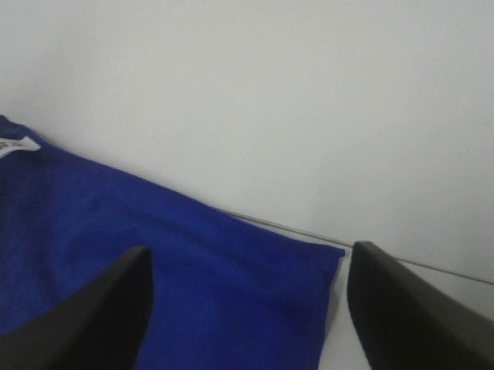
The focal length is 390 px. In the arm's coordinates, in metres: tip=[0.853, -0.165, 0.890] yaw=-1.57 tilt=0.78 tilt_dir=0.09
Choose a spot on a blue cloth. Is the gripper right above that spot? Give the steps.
Blue cloth: at (242, 289)
Going straight down, the gripper lands at: (261, 309)
Offset right in the picture ≈ -0.013 m
Offset up in the picture ≈ 0.013 m
Picture right, in the arm's axes = (cos(yaw), sin(yaw)) = (cos(-1.57), sin(-1.57)) = (0.001, -1.000)
Picture up, in the arm's axes = (-sin(yaw), cos(yaw)) = (1.000, 0.001)
Move = offset right × picture right + offset up × picture up = -0.013 × (0.001, -1.000) + 0.013 × (1.000, 0.001) = (0.013, 0.013) m
Target = tip + move = (0.853, -0.165) + (0.013, 0.013) = (0.866, -0.152) m
Distance to move = √(0.013² + 0.013²) = 0.018 m
Lined up (within 0.02 m)? 0.018 < 0.02, so yes
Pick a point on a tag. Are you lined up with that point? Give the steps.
Tag: at (9, 146)
Going straight down, the gripper lands at: (261, 309)
Offset right in the picture ≈ -0.191 m
Offset up in the picture ≈ 0.120 m
Picture right, in the arm's axes = (cos(yaw), sin(yaw)) = (cos(-1.57), sin(-1.57)) = (0.001, -1.000)
Picture up, in the arm's axes = (-sin(yaw), cos(yaw)) = (1.000, 0.001)
Move = offset right × picture right + offset up × picture up = -0.191 × (0.001, -1.000) + 0.120 × (1.000, 0.001) = (0.120, 0.191) m
Target = tip + move = (0.853, -0.165) + (0.120, 0.191) = (0.973, 0.026) m
Distance to move = √(0.120² + 0.191²) = 0.226 m
Lined up (within 0.02 m)? 0.226 ≥ 0.02, so no
